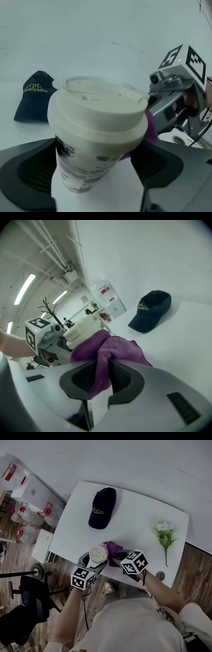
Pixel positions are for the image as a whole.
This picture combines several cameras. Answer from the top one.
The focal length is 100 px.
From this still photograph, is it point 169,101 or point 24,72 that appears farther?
point 24,72

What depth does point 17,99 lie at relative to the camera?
11.71 inches

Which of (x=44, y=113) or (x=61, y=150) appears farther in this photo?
(x=44, y=113)

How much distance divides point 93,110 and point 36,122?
0.853 feet

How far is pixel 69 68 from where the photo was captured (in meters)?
0.52

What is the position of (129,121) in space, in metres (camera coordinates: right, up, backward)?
(0.023, -0.015, -0.095)

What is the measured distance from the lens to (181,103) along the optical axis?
129 mm

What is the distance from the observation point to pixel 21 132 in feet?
0.66

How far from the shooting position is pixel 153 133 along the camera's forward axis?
112 mm

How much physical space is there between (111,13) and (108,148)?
0.68 metres

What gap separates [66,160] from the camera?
11.1 cm

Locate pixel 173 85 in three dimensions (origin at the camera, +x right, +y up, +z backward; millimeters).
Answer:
(108, 30, -139)

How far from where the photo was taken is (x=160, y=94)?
0.511ft

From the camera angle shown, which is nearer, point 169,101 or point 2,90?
point 169,101

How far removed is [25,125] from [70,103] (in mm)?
245

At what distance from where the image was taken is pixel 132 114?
93 mm
